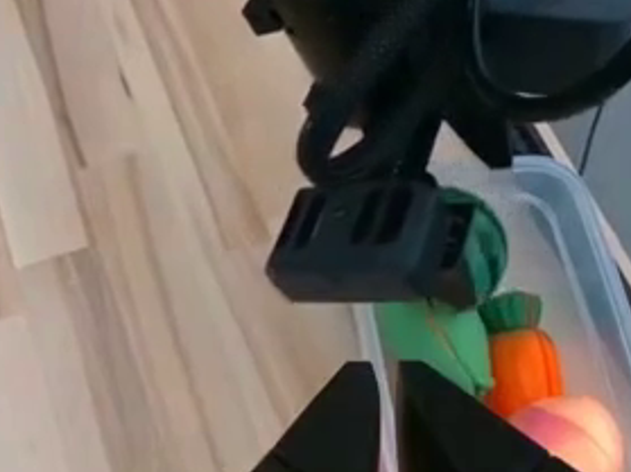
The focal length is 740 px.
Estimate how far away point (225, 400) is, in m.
0.388
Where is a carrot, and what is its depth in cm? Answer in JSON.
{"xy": [523, 351], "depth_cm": 37.2}
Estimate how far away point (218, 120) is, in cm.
45.8
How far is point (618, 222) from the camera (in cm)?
142.3
